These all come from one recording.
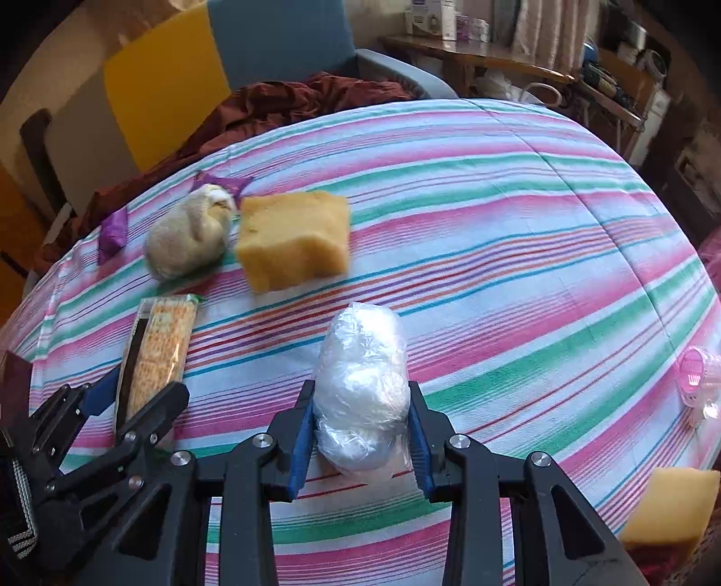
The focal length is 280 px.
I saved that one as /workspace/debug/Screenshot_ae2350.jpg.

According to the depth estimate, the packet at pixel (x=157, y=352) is 14 cm from the camera.
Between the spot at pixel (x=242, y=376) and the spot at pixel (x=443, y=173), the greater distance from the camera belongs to the spot at pixel (x=443, y=173).
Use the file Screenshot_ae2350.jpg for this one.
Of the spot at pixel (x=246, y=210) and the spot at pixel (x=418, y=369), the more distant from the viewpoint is the spot at pixel (x=246, y=210).
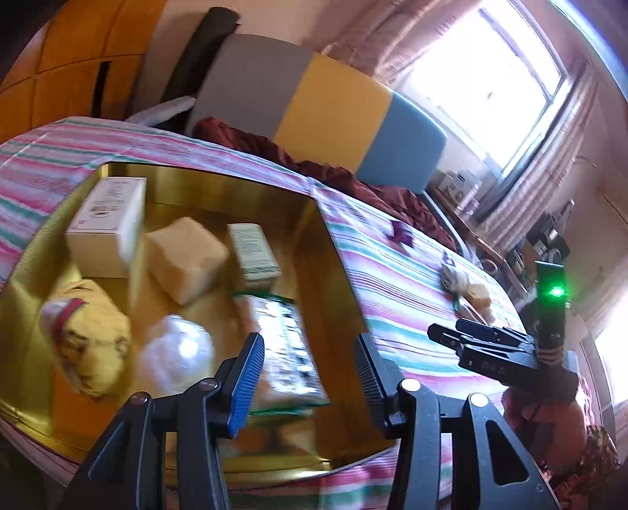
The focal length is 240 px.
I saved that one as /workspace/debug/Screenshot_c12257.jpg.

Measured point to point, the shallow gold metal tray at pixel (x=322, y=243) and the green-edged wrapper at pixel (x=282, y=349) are 13 cm apart.
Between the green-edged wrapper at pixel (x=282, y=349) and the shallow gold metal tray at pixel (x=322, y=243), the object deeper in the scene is the shallow gold metal tray.
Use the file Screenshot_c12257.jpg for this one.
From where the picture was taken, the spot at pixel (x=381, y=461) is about 15 cm away.
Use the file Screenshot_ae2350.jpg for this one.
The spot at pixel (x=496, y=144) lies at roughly 23 cm from the camera.
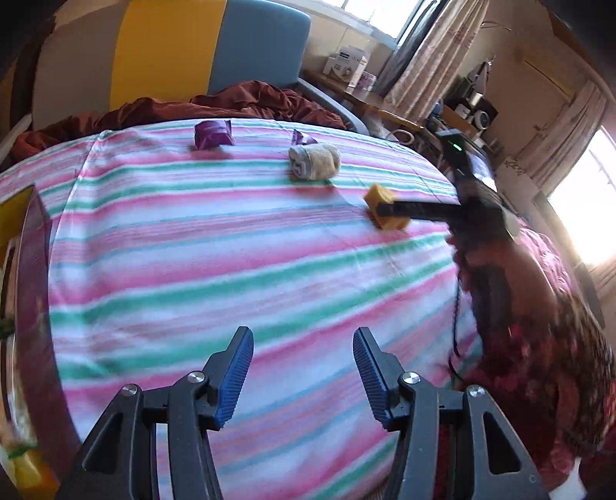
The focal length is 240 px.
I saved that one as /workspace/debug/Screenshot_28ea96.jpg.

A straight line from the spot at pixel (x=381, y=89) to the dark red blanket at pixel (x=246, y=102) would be 133 cm long.
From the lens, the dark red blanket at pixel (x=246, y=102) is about 45 cm away.
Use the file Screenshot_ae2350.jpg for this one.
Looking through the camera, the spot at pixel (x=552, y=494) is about 5 cm away.
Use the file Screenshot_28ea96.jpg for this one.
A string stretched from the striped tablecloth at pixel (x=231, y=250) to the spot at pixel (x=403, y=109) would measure 171 cm.
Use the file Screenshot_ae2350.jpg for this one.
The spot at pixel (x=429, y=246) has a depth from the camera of 17 cm.
